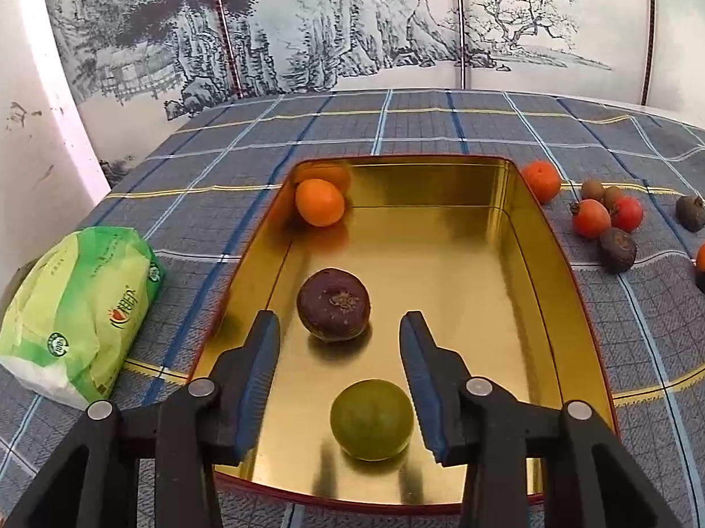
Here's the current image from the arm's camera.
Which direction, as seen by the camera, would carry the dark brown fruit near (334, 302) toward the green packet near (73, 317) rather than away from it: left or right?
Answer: left
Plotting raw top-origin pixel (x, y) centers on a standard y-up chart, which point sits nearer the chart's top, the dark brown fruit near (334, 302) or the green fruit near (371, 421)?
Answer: the green fruit
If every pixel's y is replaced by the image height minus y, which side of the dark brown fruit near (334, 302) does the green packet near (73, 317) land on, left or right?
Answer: left
